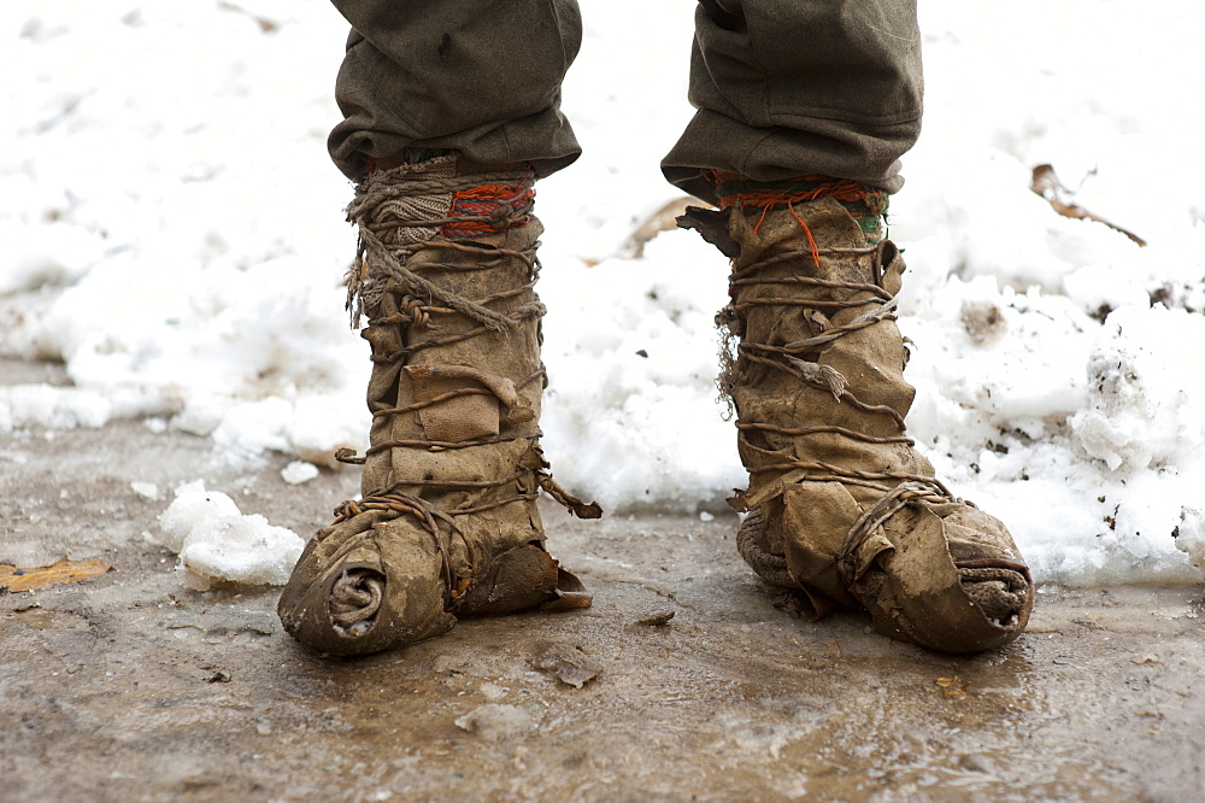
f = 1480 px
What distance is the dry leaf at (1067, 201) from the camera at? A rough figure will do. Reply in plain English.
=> 1561 millimeters or so.
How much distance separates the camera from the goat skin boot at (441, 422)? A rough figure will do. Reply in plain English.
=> I'd say 910 millimeters.
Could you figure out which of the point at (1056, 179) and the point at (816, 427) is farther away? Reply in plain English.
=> The point at (1056, 179) is more distant.
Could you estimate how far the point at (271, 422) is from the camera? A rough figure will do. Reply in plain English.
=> It's roughly 1389 millimeters from the lens.
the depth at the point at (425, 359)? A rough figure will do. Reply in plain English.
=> It's about 922 millimeters away.
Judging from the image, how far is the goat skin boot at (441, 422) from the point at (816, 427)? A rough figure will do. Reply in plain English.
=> Estimated: 231 millimeters.
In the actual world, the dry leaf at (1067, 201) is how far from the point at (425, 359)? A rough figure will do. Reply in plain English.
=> It comes to 896 millimeters.
